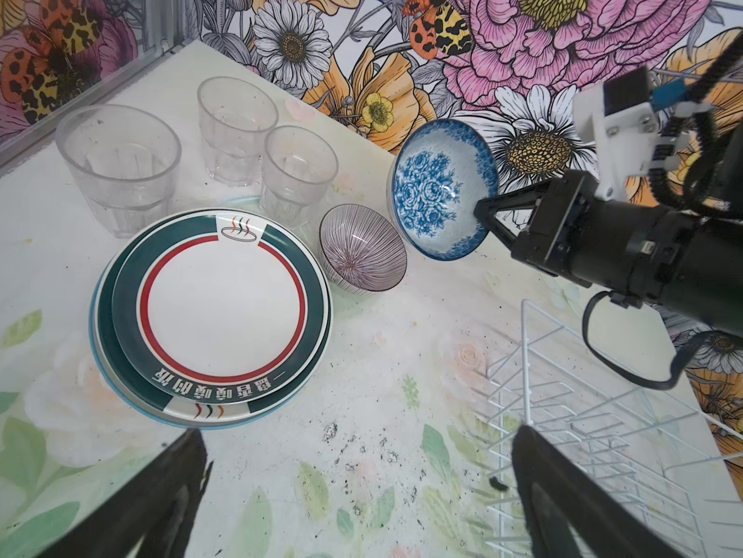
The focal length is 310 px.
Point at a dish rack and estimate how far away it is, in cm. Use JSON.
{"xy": [634, 435], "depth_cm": 49.2}
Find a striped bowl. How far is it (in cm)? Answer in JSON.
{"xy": [361, 245], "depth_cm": 41.0}
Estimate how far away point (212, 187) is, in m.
0.38
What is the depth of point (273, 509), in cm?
25.6
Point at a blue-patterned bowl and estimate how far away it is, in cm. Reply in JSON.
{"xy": [445, 167], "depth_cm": 31.3}
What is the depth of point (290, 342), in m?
0.30
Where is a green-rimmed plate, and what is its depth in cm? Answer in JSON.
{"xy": [222, 308], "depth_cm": 29.4}
